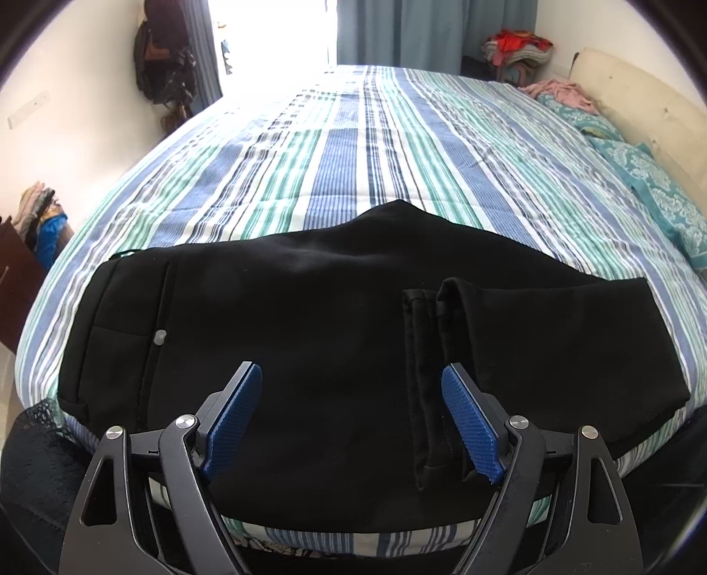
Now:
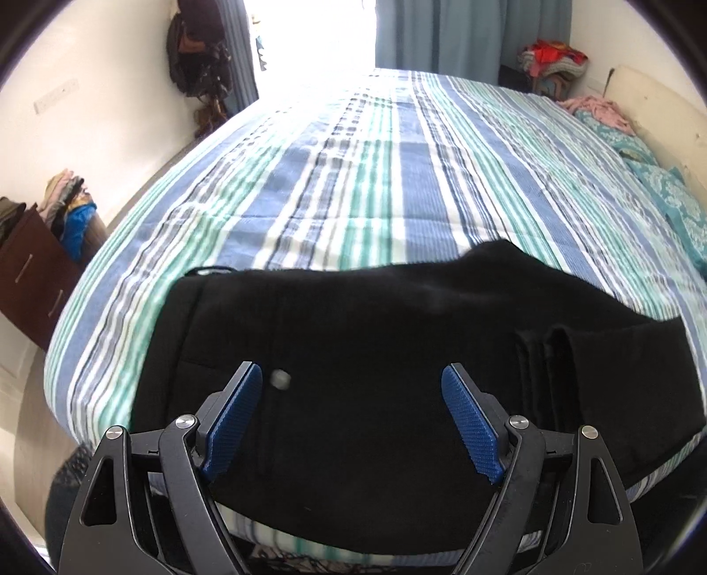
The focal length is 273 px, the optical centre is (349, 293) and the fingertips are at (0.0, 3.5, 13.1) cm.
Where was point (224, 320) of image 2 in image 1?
[127, 290]
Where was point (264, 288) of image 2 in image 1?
[157, 260]
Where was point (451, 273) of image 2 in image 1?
[335, 236]
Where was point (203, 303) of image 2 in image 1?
[113, 278]
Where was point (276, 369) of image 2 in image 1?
[159, 330]
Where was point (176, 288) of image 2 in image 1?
[99, 269]
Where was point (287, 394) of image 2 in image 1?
[162, 349]
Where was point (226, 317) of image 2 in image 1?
[128, 288]
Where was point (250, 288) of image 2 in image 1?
[148, 262]
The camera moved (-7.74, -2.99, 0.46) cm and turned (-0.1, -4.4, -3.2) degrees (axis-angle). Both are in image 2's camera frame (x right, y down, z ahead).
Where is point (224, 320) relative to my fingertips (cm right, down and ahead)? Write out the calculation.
Same point in image 1: (127, 290)
Lens distortion: too large to triangulate
Depth by eye ≈ 16.9 cm
Right of the camera ≈ -8.4 cm
Down from the camera ≈ 1.8 cm
Offset = (right, down, depth) - fingertips = (-8.4, 1.8, 16.9) - (0.0, 3.5, 13.1) = (-8.4, -1.7, 3.8) cm
Between the fingers? no
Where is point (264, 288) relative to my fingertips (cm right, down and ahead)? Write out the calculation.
Same point in image 1: (157, 260)
Lens distortion: too large to triangulate
Depth by eye ≈ 18.2 cm
Right of the camera ≈ -5.9 cm
Down from the camera ≈ -0.3 cm
Offset = (right, down, depth) - fingertips = (-5.9, -0.3, 18.2) - (0.0, 3.5, 13.1) = (-5.9, -3.8, 5.1) cm
Between the fingers? no
